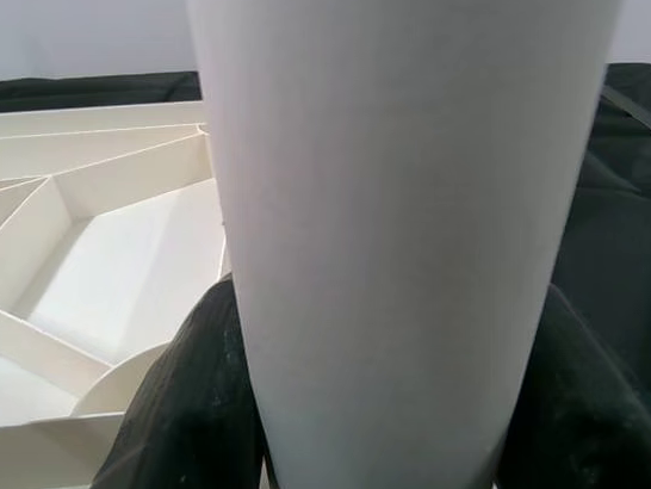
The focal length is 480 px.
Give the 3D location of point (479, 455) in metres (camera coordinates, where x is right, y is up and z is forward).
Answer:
(0.019, -0.026, 0.060)

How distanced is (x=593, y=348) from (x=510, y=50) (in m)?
0.038

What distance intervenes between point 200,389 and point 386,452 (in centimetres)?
2.3

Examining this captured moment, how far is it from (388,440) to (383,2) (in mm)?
47

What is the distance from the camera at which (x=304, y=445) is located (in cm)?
6.1

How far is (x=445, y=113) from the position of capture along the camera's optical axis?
1.94 inches

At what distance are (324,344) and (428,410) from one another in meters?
0.014

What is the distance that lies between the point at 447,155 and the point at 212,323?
0.038 metres

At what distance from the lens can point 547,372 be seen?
5.9cm

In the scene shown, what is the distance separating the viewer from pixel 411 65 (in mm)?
47

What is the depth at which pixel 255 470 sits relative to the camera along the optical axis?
6.5 centimetres

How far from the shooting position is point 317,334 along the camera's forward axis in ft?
0.175

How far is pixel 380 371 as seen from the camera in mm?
53

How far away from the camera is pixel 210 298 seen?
72mm

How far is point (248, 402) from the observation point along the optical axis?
0.062 meters

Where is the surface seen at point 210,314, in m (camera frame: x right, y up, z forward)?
(-0.016, -0.010, 0.068)

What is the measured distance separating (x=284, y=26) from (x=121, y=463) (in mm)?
52

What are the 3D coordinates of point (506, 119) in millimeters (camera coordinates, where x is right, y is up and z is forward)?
(19, 13, 50)
